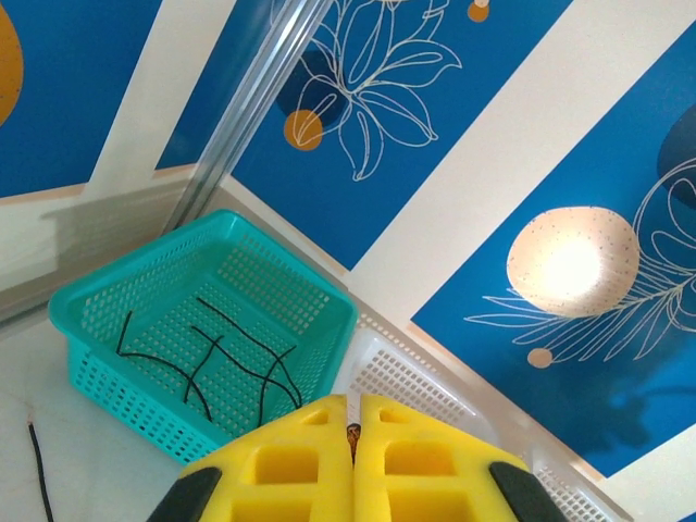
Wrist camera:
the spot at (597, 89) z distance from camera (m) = 0.531
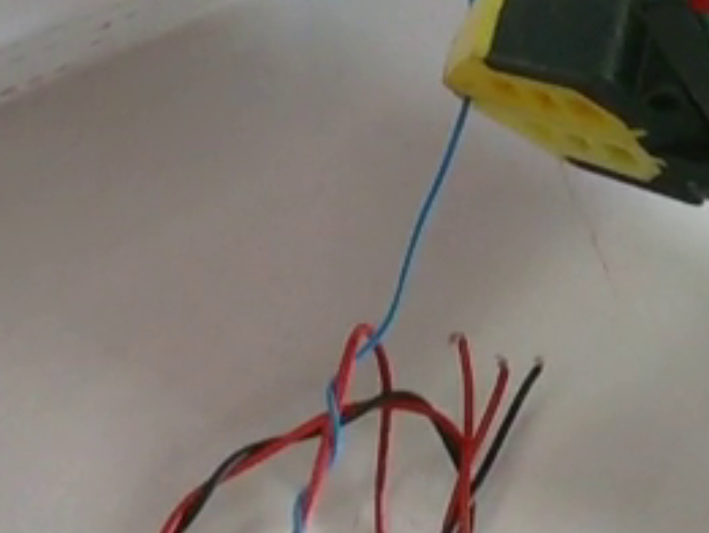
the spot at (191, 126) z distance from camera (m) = 0.395
